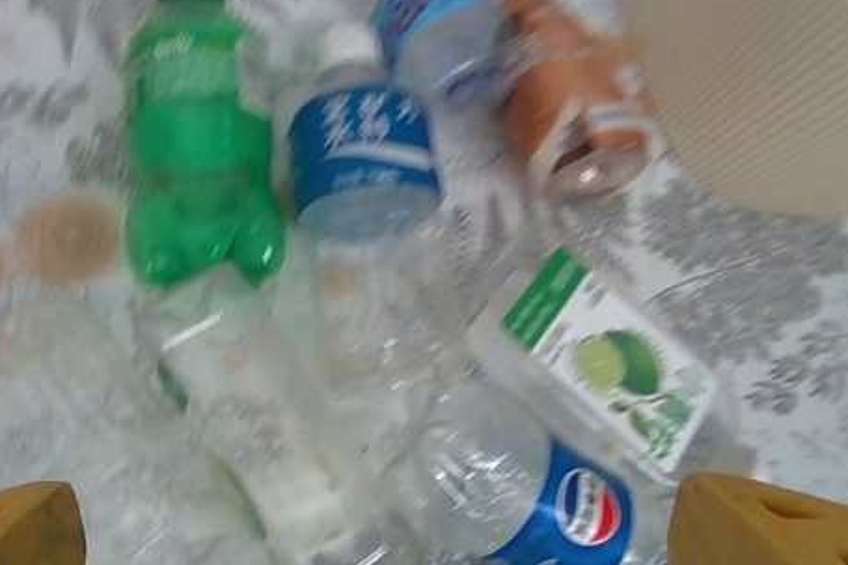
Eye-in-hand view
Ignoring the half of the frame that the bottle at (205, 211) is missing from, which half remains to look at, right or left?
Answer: left
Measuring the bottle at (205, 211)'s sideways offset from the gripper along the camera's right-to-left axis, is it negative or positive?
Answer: positive
